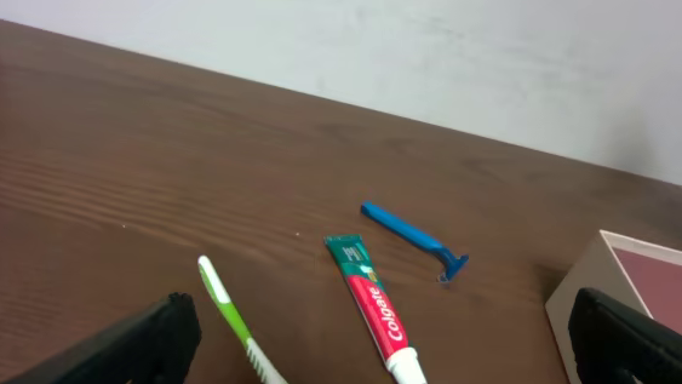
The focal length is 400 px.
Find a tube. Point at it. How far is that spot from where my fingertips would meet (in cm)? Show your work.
Where the fingertips would meet: at (371, 311), depth ≈ 9.5 cm
Tube: at (345, 245), depth ≈ 33.4 cm
Forward = object depth - fingertip depth = 33.4 - 9.5 = 23.9 cm
Right of the fingertips ≈ -2.4 cm
Down from the fingertips ≈ 2.8 cm
Distance = √(forward² + right² + down²) = √(23.9² + (-2.4)² + 2.8²) = 24.2 cm
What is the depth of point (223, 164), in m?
0.408
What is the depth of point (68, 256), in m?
0.274
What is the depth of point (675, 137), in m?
0.620
